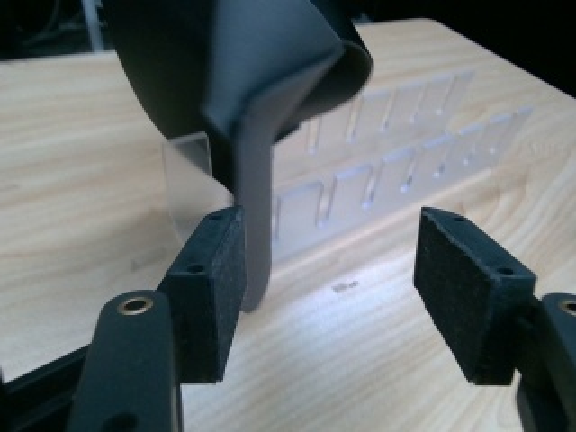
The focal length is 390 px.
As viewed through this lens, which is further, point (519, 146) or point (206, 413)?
point (519, 146)

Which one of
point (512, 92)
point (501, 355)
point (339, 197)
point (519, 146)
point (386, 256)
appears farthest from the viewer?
point (512, 92)

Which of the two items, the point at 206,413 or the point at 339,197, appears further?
the point at 339,197

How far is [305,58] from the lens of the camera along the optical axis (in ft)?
0.406

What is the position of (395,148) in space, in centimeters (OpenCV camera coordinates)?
(10.2, -6.4, 36.7)

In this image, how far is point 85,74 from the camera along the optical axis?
14.76 inches

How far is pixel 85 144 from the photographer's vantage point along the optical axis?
30.7 centimetres

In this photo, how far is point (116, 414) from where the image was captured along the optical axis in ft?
0.154

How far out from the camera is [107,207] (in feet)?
0.877

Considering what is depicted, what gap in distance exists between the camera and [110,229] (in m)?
0.255

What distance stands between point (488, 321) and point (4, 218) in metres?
0.282

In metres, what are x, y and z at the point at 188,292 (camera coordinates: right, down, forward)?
(-0.019, 0.014, 0.073)

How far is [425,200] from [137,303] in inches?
11.39

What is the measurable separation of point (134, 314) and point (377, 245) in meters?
0.232

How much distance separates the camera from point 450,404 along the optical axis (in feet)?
0.681

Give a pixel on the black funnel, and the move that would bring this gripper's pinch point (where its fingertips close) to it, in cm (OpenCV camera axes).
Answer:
[247, 81], offset (-2.5, -4.8, 1.1)

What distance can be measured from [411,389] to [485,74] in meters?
0.464

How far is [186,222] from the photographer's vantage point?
0.266 metres
